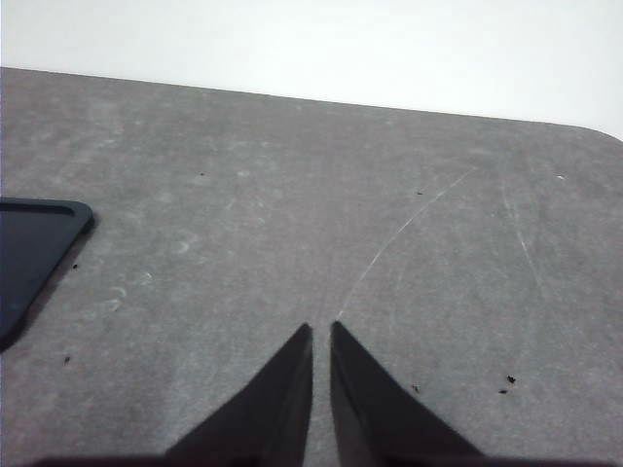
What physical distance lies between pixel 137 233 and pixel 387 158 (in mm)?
306

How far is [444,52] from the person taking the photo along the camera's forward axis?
0.646 meters

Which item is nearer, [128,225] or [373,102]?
[128,225]

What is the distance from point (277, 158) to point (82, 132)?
0.717 ft

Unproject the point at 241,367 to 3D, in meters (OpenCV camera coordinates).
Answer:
(-0.045, 0.078, 0.254)

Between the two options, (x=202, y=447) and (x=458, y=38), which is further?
(x=458, y=38)

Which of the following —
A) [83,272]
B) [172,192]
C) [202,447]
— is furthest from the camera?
[172,192]

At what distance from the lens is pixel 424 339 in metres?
0.290

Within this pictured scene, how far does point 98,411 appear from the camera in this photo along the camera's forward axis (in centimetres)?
22.2

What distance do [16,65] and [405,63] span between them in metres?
0.576

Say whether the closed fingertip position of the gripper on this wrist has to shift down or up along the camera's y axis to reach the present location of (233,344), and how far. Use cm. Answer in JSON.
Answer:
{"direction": "down", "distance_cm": 3.9}

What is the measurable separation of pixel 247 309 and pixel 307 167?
0.232 m

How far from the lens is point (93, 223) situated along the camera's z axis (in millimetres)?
353

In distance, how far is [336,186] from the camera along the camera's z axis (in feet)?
1.494

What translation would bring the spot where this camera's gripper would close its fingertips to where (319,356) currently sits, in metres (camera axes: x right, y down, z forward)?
(-0.001, 0.046, 0.145)

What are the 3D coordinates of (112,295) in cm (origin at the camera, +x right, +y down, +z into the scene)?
(-13.6, 4.1, 29.0)

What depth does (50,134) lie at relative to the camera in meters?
0.477

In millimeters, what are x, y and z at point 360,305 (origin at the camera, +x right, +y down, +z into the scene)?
(29, 52, 310)

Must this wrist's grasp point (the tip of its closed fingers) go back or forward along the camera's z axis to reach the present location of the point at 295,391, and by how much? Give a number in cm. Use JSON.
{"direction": "back", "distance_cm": 3.6}

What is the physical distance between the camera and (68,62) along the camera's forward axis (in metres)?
0.647

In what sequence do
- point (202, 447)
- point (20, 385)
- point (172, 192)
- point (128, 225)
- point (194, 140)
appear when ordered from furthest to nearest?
point (194, 140) > point (172, 192) > point (128, 225) > point (20, 385) > point (202, 447)

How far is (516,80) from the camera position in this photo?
0.668 meters

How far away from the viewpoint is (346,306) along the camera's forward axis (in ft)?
1.008

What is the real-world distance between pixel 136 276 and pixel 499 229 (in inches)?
12.67

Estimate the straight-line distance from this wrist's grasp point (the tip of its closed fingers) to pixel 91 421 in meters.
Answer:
0.160

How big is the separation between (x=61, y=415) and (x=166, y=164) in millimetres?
285

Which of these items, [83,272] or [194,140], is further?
[194,140]
